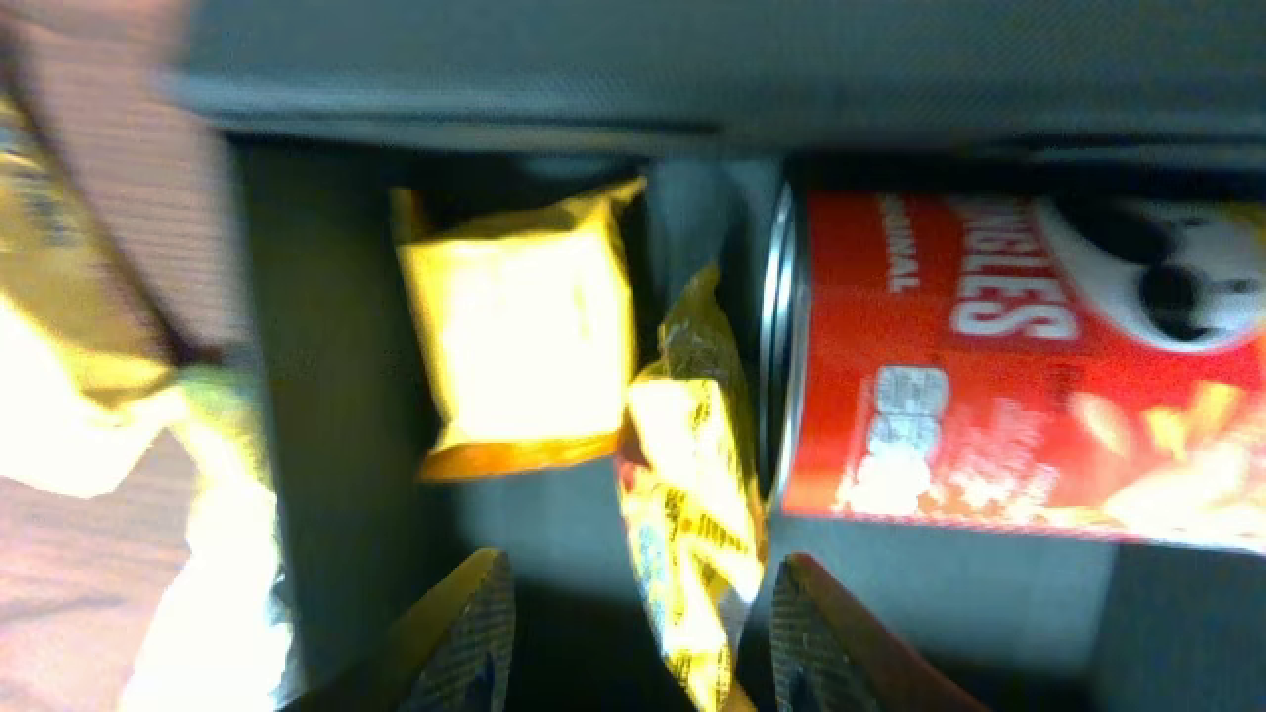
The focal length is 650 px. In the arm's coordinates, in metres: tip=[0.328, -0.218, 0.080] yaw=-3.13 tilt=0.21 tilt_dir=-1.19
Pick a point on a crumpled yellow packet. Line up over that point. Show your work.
Crumpled yellow packet: pixel (693, 477)
Going straight down, the gripper lands at: (650, 451)
Gap right in the image ≈ 0.009 m
Gap up in the image ≈ -0.004 m
Image right, in the arm's axes = (cos(yaw), sin(yaw)) = (cos(-3.13), sin(-3.13)) = (-1.000, -0.012)
Image up, in the arm's axes = (-sin(yaw), cos(yaw)) = (0.012, -1.000)
Move = gap right × image right + gap up × image up = 0.009 × (-1.000, -0.012) + (-0.004) × (0.012, -1.000) = (-0.009, 0.004) m
New position = tip + move = (0.328, -0.218) + (-0.009, 0.004) = (0.319, -0.214) m
Distance to move = √((-0.009)² + 0.004²) = 0.010 m
Lined up already (within 0.02 m)? 0.010 < 0.02, so yes
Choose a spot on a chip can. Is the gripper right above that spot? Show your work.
Chip can: pixel (990, 376)
Going straight down, the gripper lands at: (650, 451)
Gap right in the image ≈ 0.054 m
Gap up in the image ≈ 0.029 m
Image right, in the arm's axes = (cos(yaw), sin(yaw)) = (cos(-3.13), sin(-3.13)) = (-1.000, -0.012)
Image up, in the arm's axes = (-sin(yaw), cos(yaw)) = (0.012, -1.000)
Move = gap right × image right + gap up × image up = 0.054 × (-1.000, -0.012) + 0.029 × (0.012, -1.000) = (-0.054, -0.030) m
New position = tip + move = (0.328, -0.218) + (-0.054, -0.030) = (0.274, -0.248) m
Distance to move = √((-0.054)² + (-0.030)²) = 0.062 m
Lined up (within 0.02 m)? 0.062 ≥ 0.02, so no
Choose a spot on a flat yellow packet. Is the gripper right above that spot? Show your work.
Flat yellow packet: pixel (521, 329)
Going straight down, the gripper lands at: (650, 451)
Gap right in the image ≈ -0.031 m
Gap up in the image ≈ 0.025 m
Image right, in the arm's axes = (cos(yaw), sin(yaw)) = (cos(-3.13), sin(-3.13)) = (-1.000, -0.012)
Image up, in the arm's axes = (-sin(yaw), cos(yaw)) = (0.012, -1.000)
Move = gap right × image right + gap up × image up = -0.031 × (-1.000, -0.012) + 0.025 × (0.012, -1.000) = (0.031, -0.025) m
New position = tip + move = (0.328, -0.218) + (0.031, -0.025) = (0.359, -0.243) m
Distance to move = √(0.031² + (-0.025)²) = 0.040 m
Lined up (within 0.02 m)? 0.040 ≥ 0.02, so no
